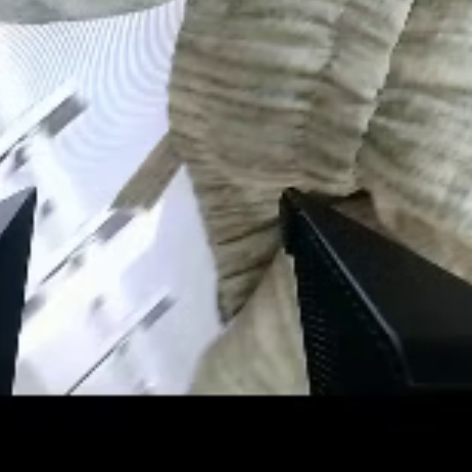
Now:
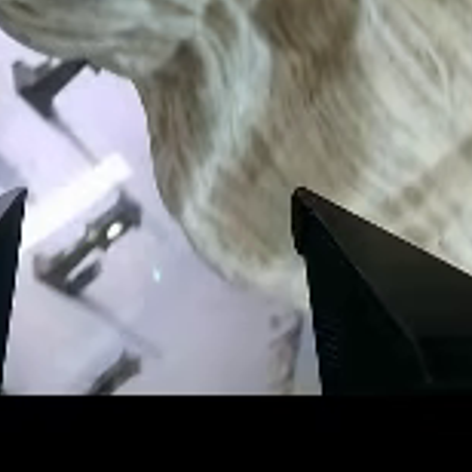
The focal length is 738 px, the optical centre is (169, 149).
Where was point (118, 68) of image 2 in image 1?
moved
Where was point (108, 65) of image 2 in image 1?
moved
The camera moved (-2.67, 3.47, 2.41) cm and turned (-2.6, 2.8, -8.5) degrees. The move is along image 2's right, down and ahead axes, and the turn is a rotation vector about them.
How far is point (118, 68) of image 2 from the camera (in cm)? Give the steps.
Same point in image 1: it moved, so can't triangulate
Depth ≈ 18.8 cm
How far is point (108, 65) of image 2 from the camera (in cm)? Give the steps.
Same point in image 1: it moved, so can't triangulate
Depth ≈ 18.5 cm
